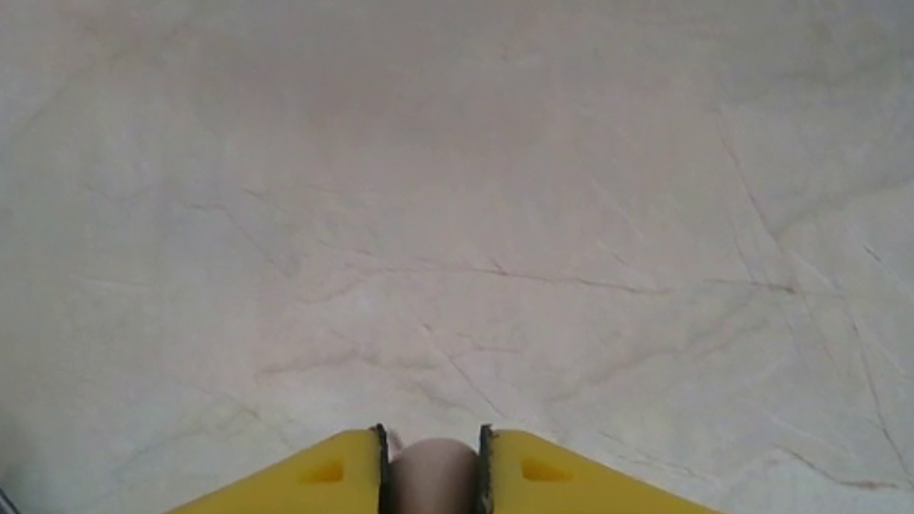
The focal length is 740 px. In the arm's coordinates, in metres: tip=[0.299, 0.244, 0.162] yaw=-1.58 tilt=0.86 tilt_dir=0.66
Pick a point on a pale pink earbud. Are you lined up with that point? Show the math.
Pale pink earbud: at (432, 503)
Spot straight below the gripper: (434, 473)
Error right in the image ≈ 0.003 m
Error up in the image ≈ -0.002 m
Image right, in the arm's axes = (cos(yaw), sin(yaw)) = (cos(-1.58), sin(-1.58)) = (-0.009, -1.000)
Image up, in the arm's axes = (-sin(yaw), cos(yaw)) = (1.000, -0.009)
Move = error right × image right + error up × image up = 0.003 × (-0.009, -1.000) + (-0.002) × (1.000, -0.009) = (-0.002, -0.003) m
Goal = tip + move = (0.299, 0.244) + (-0.002, -0.003) = (0.297, 0.241) m
Distance to move = √((-0.002)² + (-0.003)²) = 0.004 m
Lined up (within 0.02 m)? 0.004 < 0.02, so yes
